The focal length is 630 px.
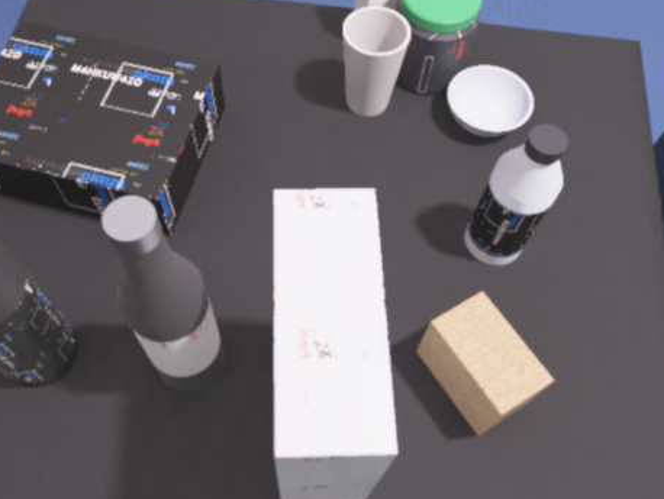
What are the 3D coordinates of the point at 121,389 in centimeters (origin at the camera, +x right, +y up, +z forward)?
(-18.5, -12.3, 53.8)

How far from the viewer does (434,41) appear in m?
0.659

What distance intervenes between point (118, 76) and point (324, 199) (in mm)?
351

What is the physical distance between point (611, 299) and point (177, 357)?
0.410 meters

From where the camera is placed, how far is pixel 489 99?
28.37 inches

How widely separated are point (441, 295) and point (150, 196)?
0.284 meters

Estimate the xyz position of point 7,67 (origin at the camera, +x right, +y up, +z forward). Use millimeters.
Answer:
(-320, 178, 631)

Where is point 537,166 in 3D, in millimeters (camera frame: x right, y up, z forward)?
(163, 65, 512)

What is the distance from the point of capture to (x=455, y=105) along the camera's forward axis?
27.73 inches

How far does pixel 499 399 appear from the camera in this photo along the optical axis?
1.577 feet

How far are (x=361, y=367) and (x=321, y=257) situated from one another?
0.070 metres

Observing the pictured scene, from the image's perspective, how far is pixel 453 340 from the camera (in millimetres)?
504

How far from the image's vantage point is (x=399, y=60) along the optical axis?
2.106 feet

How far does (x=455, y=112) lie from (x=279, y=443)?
0.461 meters

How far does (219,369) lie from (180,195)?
0.592 ft

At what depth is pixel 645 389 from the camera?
56.4 cm

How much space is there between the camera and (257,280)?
0.599 metres

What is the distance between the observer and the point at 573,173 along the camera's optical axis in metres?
0.681
